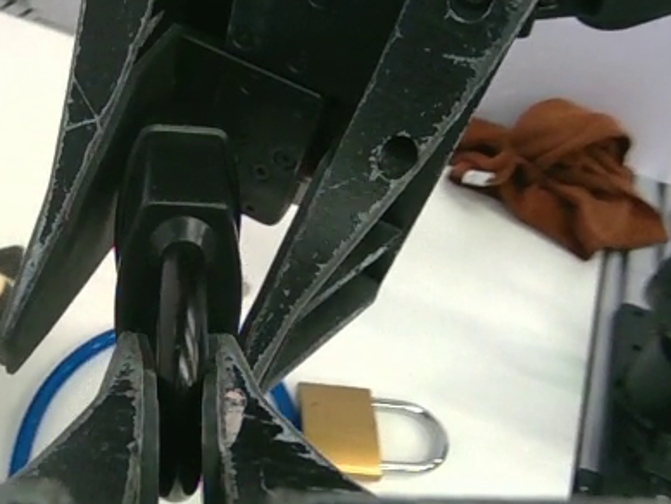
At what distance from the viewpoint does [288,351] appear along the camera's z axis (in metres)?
0.186

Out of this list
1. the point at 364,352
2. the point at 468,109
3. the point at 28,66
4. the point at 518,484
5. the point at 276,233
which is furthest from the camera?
the point at 28,66

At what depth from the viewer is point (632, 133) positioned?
2.626 ft

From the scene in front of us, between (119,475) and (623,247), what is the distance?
2.301 feet

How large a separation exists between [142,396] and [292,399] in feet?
1.369

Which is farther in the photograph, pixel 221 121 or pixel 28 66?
pixel 28 66

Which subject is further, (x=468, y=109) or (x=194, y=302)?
(x=468, y=109)

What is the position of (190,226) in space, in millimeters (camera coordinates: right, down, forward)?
(-29, -5, 144)

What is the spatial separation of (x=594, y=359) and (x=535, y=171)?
194 mm

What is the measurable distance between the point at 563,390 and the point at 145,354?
20.05 inches

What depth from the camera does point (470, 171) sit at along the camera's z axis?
28.43 inches

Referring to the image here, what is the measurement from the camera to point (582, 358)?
617 mm

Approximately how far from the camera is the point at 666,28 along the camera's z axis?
72.9 centimetres

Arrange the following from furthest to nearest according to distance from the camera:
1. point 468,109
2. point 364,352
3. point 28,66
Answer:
point 28,66, point 364,352, point 468,109

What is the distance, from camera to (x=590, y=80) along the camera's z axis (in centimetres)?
77.7

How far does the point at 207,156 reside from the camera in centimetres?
15.7

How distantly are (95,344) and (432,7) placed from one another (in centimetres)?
41.8

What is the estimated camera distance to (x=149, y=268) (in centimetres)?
14.3

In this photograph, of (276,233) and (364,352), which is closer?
(364,352)

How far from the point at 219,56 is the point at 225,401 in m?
0.101

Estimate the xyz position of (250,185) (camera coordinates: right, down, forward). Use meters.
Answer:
(-0.023, -0.017, 0.195)

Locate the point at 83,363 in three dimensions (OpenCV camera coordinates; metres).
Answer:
(-0.175, 0.077, 0.496)

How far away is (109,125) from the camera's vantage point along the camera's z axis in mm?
158
